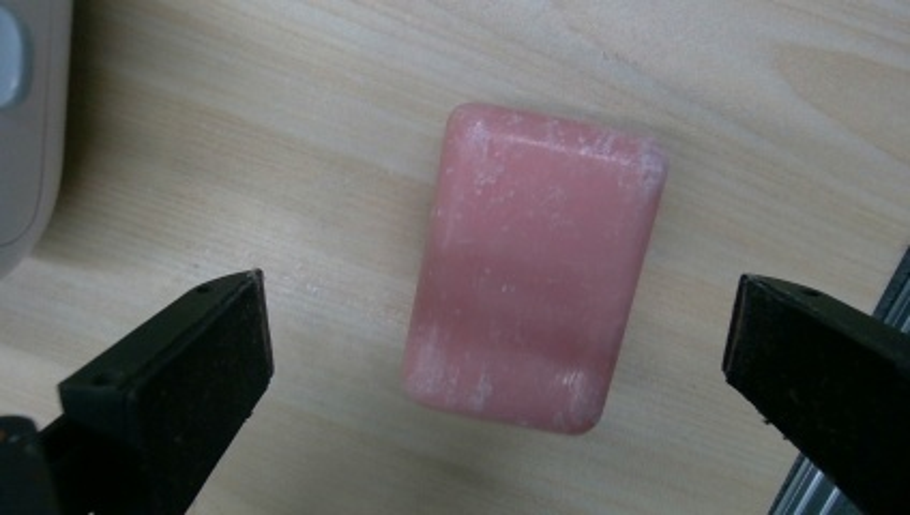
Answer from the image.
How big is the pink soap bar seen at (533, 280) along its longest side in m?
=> 0.075 m
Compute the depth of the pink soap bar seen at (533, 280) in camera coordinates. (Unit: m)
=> 0.109 m
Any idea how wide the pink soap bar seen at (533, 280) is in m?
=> 0.051 m
